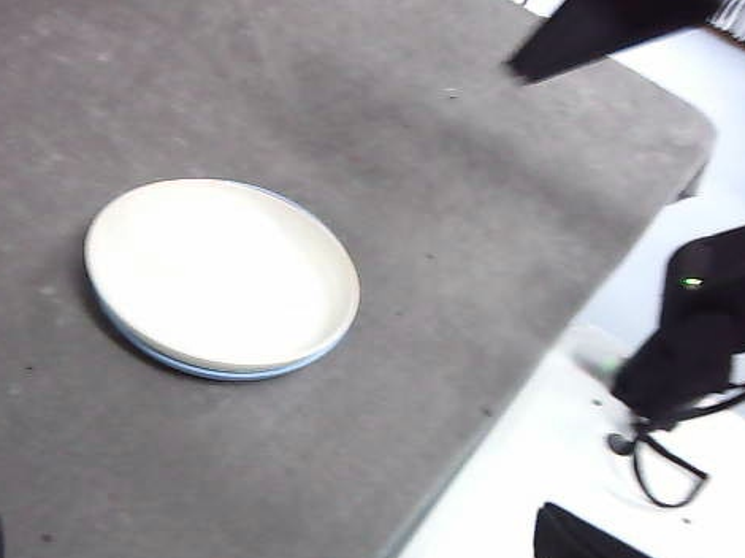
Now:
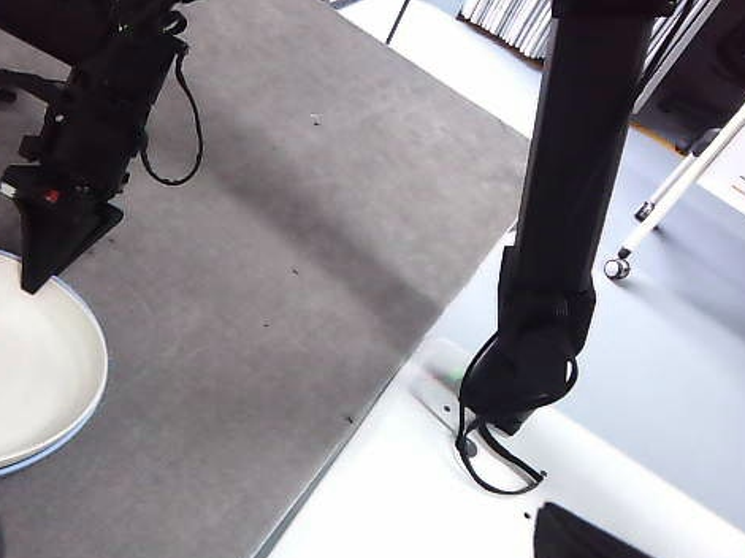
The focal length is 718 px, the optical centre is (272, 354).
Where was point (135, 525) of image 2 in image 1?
[268, 515]
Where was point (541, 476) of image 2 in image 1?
[704, 475]
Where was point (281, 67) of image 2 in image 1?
[414, 40]
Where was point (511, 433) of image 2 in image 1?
[668, 430]
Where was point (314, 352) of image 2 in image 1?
[449, 341]
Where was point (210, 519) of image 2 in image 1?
[341, 512]
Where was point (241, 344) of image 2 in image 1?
[373, 333]
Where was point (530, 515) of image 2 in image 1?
[691, 522]
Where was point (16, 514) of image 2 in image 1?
[155, 500]
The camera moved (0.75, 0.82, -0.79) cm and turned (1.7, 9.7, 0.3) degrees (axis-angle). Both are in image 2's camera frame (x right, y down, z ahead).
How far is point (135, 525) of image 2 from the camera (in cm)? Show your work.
Match in image 1: (268, 515)
Lens distortion: small
Without the rotation = (268, 515) rotated by (-1.7, -9.7, -0.3) degrees = (146, 541)
Shift in y = 541 - 525 = 16 px
Pixels from centre = 541 - 354 = 187 px
Depth = (focal length * move down - pixels from centre * move ahead) / shift = (718 * 0.82 - 187 * (-0.79)) / 16 = (588.76 - (-147.73)) / 16 = 736.49 / 16 = 46.0 cm
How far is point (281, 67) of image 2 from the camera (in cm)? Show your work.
Match in image 1: (414, 40)
Lens distortion: small
Without the rotation = (414, 40) rotated by (-1.7, -9.7, -0.3) degrees = (288, 70)
Shift in x = 288 - 281 = 7 px, too small to triangulate
Depth ~ 89.8 cm
